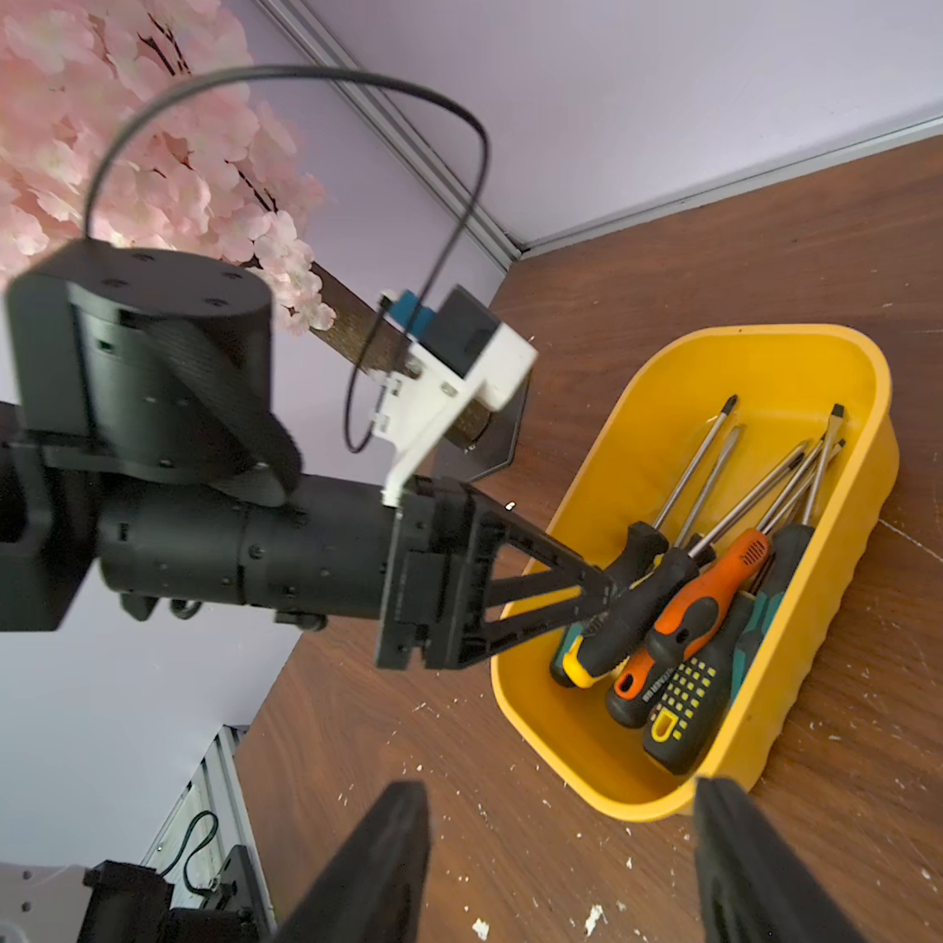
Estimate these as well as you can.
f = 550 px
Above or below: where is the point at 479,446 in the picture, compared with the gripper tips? Above.
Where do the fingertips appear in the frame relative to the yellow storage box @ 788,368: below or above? Below.
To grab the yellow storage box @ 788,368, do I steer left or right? Right.
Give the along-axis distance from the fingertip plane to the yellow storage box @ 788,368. ~26.1 cm.
